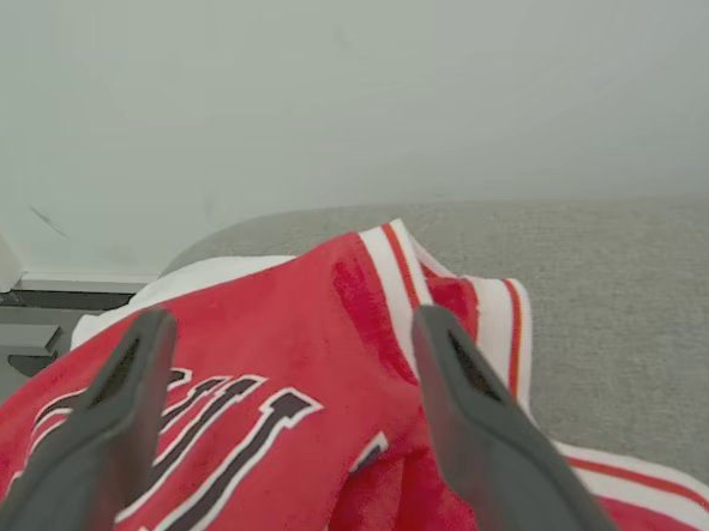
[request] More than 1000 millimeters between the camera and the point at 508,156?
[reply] no
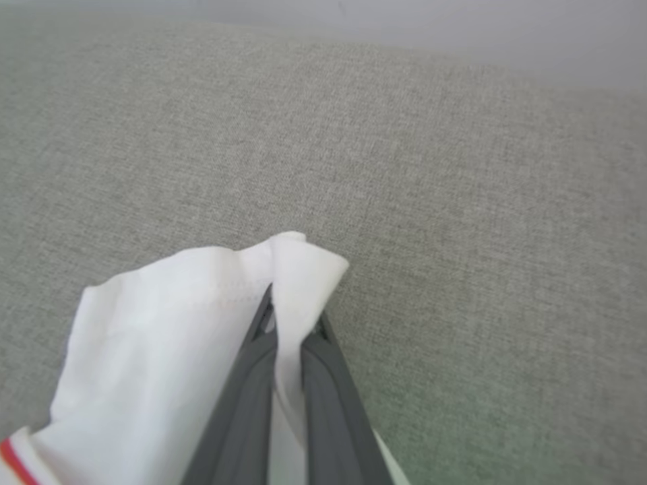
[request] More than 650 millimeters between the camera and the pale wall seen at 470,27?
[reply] no
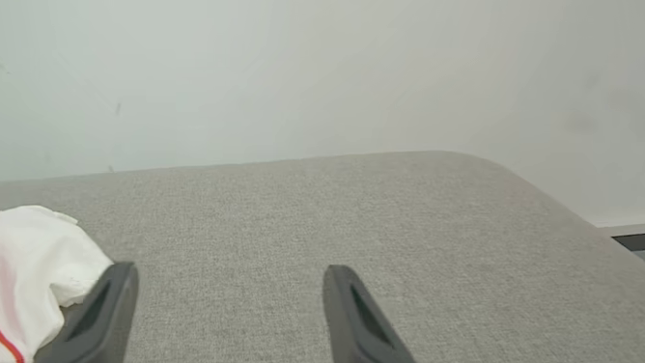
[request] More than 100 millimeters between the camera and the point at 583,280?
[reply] yes
